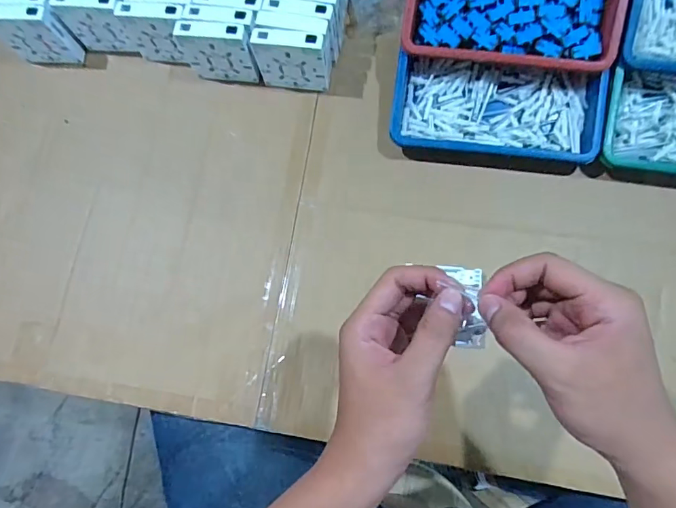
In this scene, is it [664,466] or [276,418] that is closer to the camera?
[664,466]

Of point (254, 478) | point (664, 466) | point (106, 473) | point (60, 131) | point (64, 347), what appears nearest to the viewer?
point (664, 466)

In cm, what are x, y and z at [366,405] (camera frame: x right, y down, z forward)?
(1.7, 9.1, 27.6)

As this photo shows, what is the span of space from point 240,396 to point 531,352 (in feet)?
1.18

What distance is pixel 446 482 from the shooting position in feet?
2.73

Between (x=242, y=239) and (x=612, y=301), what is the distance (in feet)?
1.36

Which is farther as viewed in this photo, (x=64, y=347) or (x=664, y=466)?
(x=64, y=347)

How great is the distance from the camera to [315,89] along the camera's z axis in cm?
59.8

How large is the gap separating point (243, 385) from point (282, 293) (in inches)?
4.43

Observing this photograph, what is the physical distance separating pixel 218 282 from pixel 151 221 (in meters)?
0.12

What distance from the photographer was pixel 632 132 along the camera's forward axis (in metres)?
0.53

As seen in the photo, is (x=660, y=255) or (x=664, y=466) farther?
(x=660, y=255)

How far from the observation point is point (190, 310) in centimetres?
55.5

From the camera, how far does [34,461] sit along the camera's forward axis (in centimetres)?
123.0

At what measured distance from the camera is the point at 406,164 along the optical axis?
549 millimetres

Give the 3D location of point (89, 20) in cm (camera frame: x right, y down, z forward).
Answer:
(-31.7, -29.8, 58.4)

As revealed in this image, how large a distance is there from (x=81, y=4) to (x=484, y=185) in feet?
1.77

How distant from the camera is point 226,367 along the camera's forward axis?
53.0cm

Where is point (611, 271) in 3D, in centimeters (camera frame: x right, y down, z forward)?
(30.6, 2.0, 51.4)

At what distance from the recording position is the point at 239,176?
23.08 inches

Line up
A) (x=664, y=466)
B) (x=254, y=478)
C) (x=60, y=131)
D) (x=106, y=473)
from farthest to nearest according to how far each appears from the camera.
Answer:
(x=106, y=473) → (x=60, y=131) → (x=254, y=478) → (x=664, y=466)

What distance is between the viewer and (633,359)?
0.817ft

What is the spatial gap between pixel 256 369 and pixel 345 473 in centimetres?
26.9
